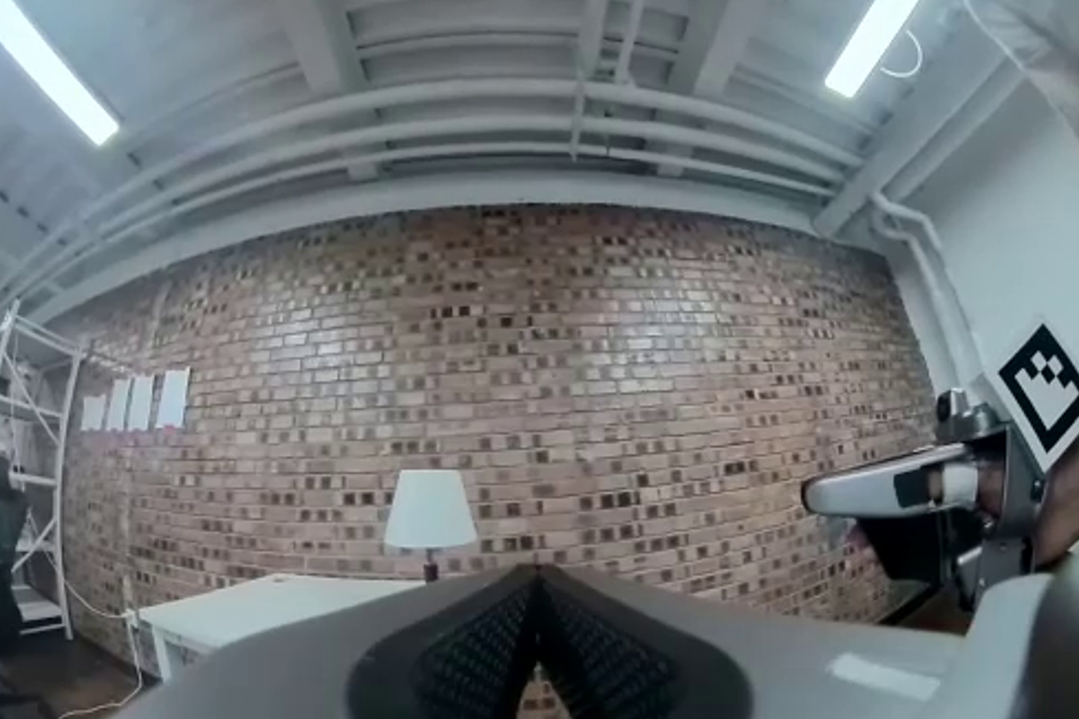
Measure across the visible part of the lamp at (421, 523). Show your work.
Real size ≈ 19.6 cm
Edges: (399, 546), (461, 483)
Size in the image = √((461 - 399)² + (546 - 483)²) = 88 px
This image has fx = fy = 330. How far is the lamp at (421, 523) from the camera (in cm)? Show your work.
Distance from the camera = focal length × real size / size in the image = 330 × 19.6 / 88 = 73.5 cm
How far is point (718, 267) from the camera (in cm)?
149.3
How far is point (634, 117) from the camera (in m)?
1.34
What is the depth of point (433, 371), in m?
1.26
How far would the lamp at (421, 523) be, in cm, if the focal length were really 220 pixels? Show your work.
Distance from the camera = focal length × real size / size in the image = 220 × 19.6 / 88 = 49.0 cm
